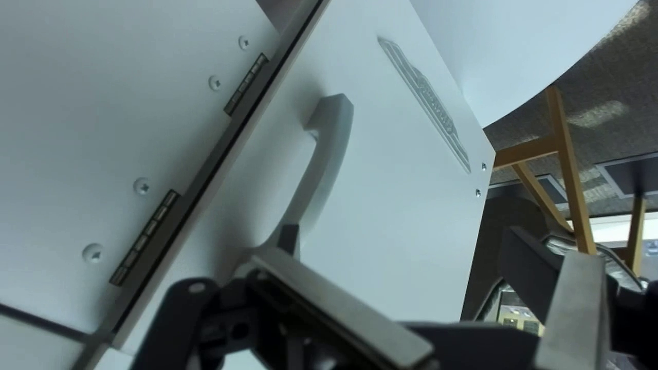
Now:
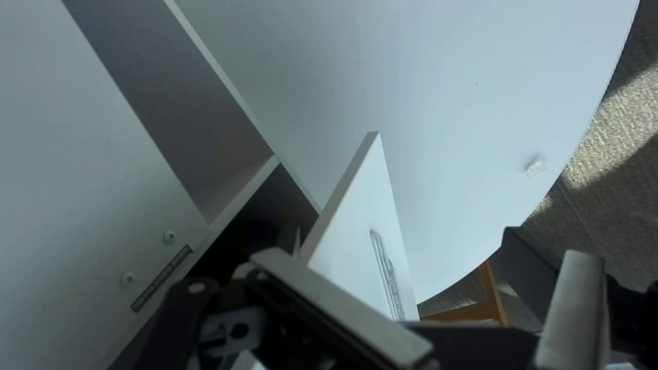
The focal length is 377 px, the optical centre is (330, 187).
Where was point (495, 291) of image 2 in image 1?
[564, 123]
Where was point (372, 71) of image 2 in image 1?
out of view
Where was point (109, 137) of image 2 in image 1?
out of view
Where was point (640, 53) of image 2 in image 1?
out of view
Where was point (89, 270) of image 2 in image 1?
[178, 72]
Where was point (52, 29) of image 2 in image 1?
out of view
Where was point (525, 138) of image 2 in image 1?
out of view
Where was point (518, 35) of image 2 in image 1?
out of view
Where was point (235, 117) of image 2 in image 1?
out of view
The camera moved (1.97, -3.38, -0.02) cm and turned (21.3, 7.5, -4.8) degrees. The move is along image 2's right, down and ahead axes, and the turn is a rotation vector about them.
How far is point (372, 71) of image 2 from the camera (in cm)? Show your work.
In image 1: out of view, so can't triangulate
Estimated depth: about 33.2 cm
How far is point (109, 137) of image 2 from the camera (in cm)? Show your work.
In image 1: out of view, so can't triangulate
Estimated depth: about 19.6 cm
